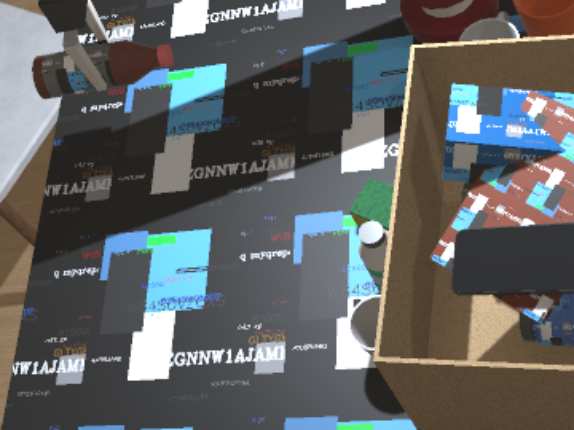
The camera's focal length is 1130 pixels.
1. Can you estimate how far the spot at [321, 316] is from the phone at pixel [523, 260]? [m] Use a full sentence.
Between the phone at pixel [523, 260] and the spot at [321, 316], the distance is 0.33 meters.
2. Which object has the greater depth, the spot at [321, 316] or the spot at [493, 387]? Use a full sentence.
Checking the spot at [321, 316] against the spot at [493, 387], the farther from the camera turns out to be the spot at [321, 316].
3. How far back from the lens is the phone at pixel [523, 260]? [m] Use a full sentence.
The distance from the camera to the phone at pixel [523, 260] is 1.22 meters.
4. Tell me the distance from the camera to the spot at [518, 236]. [m] Use a full sentence.
The depth of the spot at [518, 236] is 1.24 meters.
5. Range to the spot at [475, 327]? [m] Use a full sentence.
Relative to the camera, the spot at [475, 327] sits at a depth of 1.39 meters.
6. Camera distance of the spot at [121, 54]? [m] Use a full sentence.
Looking through the camera, the spot at [121, 54] is about 1.52 meters away.
7. Could you estimate how far the spot at [104, 351] is from the camera? [m] Use a full sentence.
In this image, the depth of the spot at [104, 351] is roughly 1.54 meters.
